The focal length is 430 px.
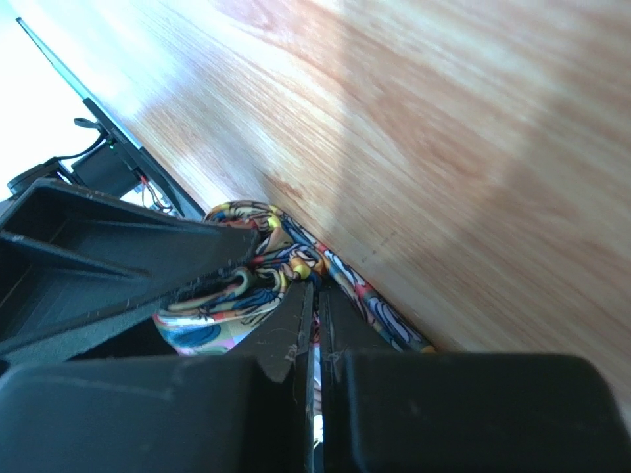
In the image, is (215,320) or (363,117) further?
(215,320)

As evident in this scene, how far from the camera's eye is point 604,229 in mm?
44

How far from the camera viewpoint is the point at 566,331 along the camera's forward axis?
0.202 ft

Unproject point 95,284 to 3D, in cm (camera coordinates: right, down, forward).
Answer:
(-7.0, 1.5, 13.5)

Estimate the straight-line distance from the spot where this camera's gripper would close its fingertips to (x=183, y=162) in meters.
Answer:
0.16

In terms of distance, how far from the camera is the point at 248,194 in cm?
17.6

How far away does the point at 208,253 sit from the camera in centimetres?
13.7

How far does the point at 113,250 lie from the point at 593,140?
0.14 m

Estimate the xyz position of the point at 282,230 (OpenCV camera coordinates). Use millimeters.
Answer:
(-11, -2, 146)

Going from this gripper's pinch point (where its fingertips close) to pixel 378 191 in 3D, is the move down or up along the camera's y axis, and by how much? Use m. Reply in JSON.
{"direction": "up", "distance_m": 0.025}

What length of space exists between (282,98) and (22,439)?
70mm

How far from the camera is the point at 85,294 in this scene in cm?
13.3

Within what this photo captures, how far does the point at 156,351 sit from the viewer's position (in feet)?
0.55

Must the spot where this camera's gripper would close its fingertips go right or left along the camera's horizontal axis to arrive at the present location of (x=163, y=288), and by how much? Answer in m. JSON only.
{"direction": "left", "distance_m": 0.048}

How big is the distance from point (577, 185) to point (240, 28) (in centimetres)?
6.4

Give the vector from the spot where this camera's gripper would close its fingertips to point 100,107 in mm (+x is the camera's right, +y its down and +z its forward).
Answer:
(-255, -169, 350)

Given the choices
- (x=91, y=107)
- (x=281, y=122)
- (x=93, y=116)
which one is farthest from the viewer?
(x=93, y=116)

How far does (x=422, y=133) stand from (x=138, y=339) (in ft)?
0.48

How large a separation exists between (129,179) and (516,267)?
511 mm

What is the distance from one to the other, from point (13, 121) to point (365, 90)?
2.764 ft

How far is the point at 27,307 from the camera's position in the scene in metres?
0.13

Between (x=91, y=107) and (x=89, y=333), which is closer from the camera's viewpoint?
(x=89, y=333)

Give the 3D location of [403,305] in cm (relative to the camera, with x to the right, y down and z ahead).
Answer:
(2.4, 1.9, 11.5)

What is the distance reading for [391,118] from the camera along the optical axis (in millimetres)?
60

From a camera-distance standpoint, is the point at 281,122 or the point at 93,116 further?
the point at 93,116

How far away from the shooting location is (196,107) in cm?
14.6

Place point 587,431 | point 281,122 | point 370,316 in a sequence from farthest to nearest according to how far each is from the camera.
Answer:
1. point 370,316
2. point 281,122
3. point 587,431
